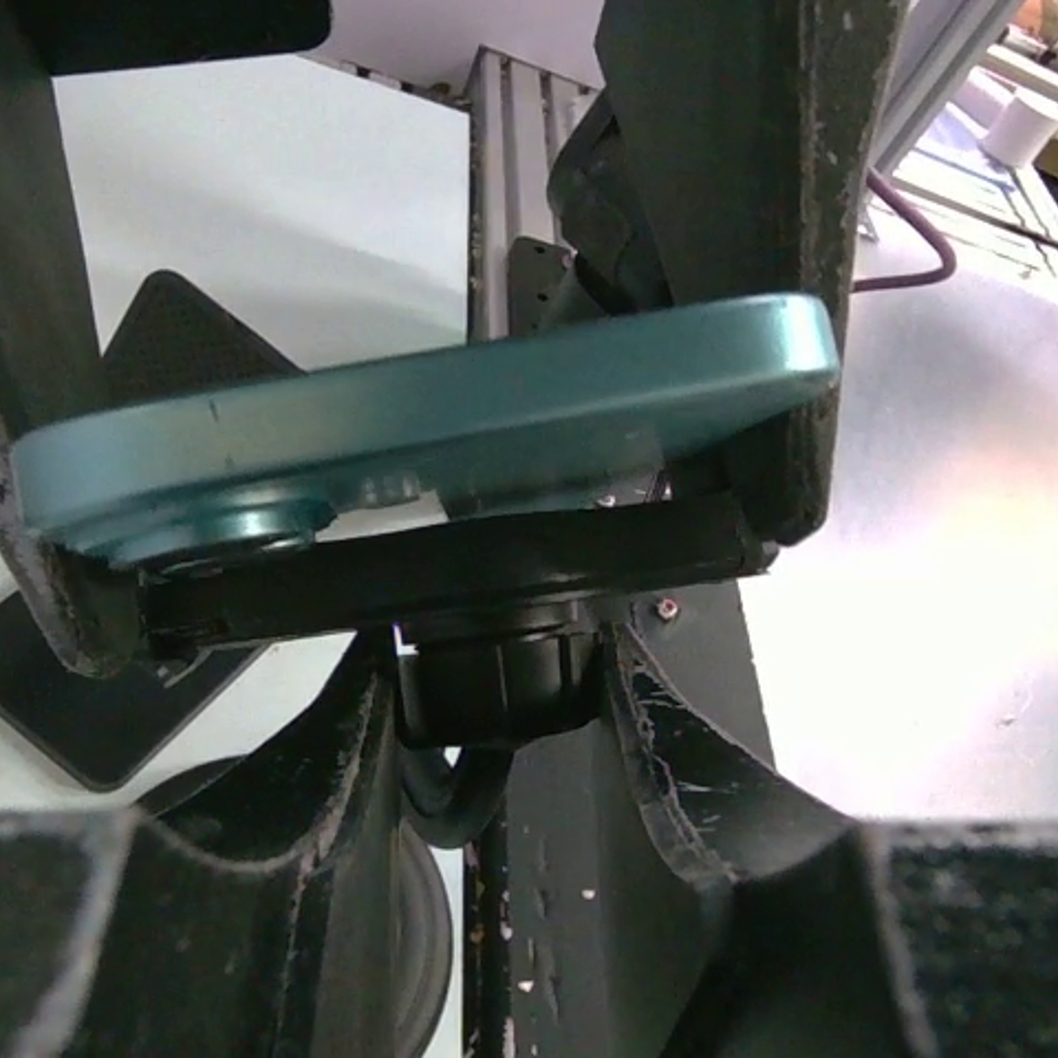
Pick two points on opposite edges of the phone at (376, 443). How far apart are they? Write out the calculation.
Actual span ≈ 6.6 cm
Endpoints: (25, 514), (836, 352)
Span in pixels = √((836 − 25)² + (514 − 352)²) = 827 px
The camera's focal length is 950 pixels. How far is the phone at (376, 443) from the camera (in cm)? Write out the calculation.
Depth = focal length × actual span ÷ span in pixels = 950 × 6.6 ÷ 827 = 7.6 cm
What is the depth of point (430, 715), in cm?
11.3
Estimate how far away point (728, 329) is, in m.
0.08
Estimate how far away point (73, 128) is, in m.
0.46
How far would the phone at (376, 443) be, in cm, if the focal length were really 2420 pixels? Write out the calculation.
Depth = focal length × actual span ÷ span in pixels = 2420 × 6.6 ÷ 827 = 19.3 cm
